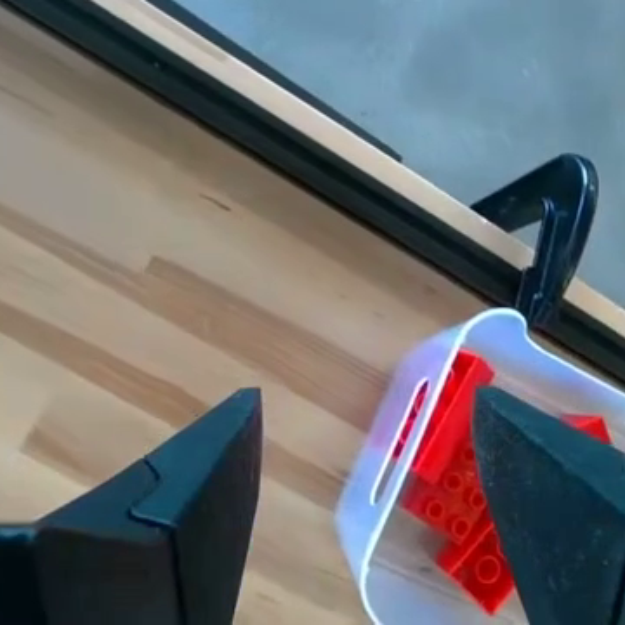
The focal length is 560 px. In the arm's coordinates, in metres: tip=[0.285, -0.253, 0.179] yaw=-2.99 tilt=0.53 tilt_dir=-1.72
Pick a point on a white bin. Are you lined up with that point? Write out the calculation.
White bin: pixel (410, 596)
Going straight down, the gripper lands at: (277, 398)
Gap right in the image ≈ 0.074 m
Gap up in the image ≈ -0.105 m
Image right, in the arm's axes = (cos(yaw), sin(yaw)) = (cos(-2.99), sin(-2.99)) = (-0.989, -0.151)
Image up, in the arm's axes = (-sin(yaw), cos(yaw)) = (0.151, -0.989)
Move = gap right × image right + gap up × image up = 0.074 × (-0.989, -0.151) + (-0.105) × (0.151, -0.989) = (-0.089, 0.093) m
New position = tip + move = (0.285, -0.253) + (-0.089, 0.093) = (0.196, -0.160) m
Length of the move = √((-0.089)² + 0.093²) = 0.129 m
Lined up (within 0.02 m)? 0.129 ≥ 0.02, so no
